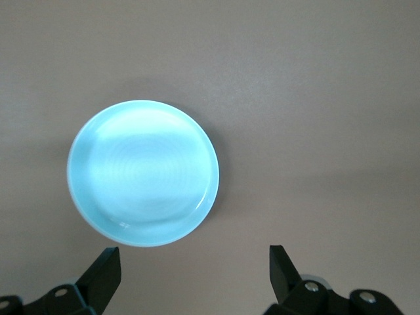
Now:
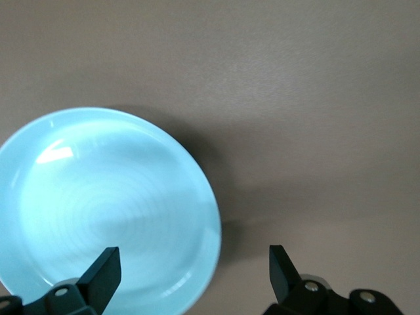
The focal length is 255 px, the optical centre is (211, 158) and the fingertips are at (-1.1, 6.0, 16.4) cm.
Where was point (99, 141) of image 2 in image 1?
[150, 123]
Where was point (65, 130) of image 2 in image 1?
[129, 113]
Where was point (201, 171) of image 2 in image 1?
[214, 152]
